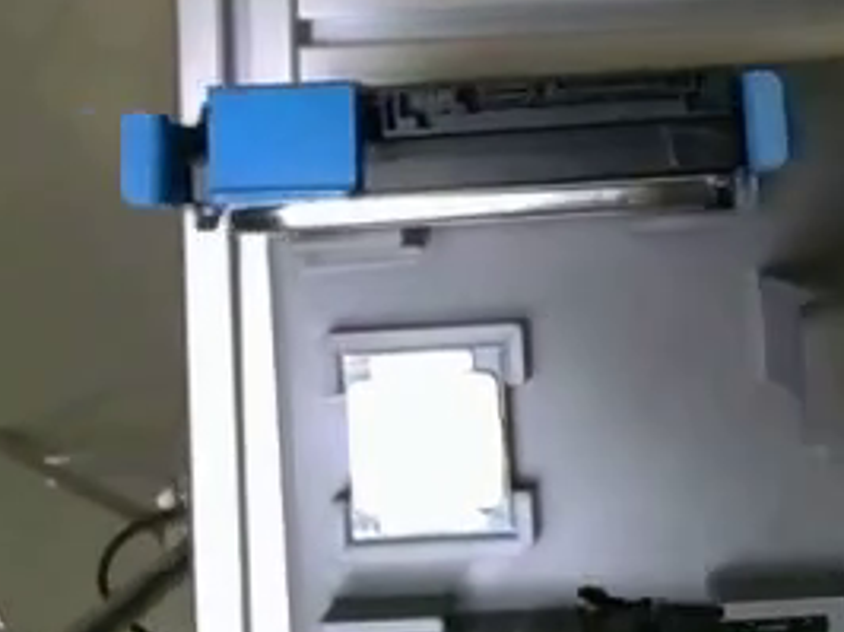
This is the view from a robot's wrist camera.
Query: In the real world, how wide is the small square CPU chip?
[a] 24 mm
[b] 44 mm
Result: [b]
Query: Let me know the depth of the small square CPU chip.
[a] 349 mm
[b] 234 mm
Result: [a]
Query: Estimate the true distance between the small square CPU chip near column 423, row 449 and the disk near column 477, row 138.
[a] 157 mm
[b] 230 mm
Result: [a]
